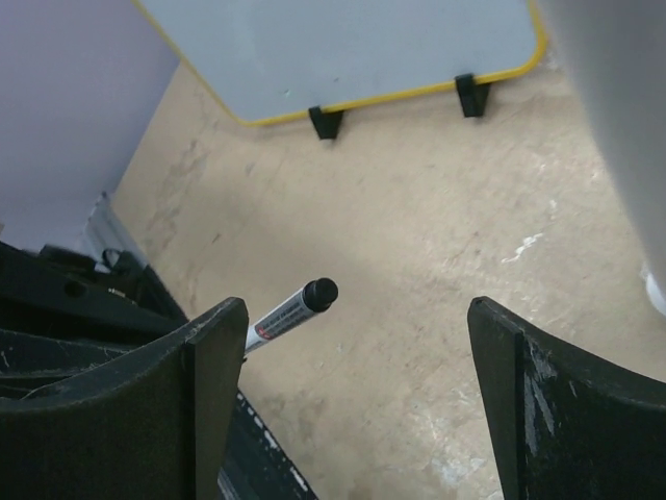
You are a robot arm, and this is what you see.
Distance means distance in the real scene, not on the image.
The segment joining pixel column 496, row 351 and pixel column 96, row 171 has a length of 80.4 cm.
Looking through the camera, pixel column 143, row 105 is about 77.1 cm away.
Compared with pixel column 620, row 415, pixel column 264, row 34 is farther from the lens by 32.3 cm.
Between pixel column 96, row 171 and pixel column 416, row 257, the lens is nearest to pixel column 416, row 257.
Pixel column 496, row 351 appears at a camera distance of 11.9 cm.
The distance between the camera and pixel column 443, row 421 comes out to 28.3 cm.
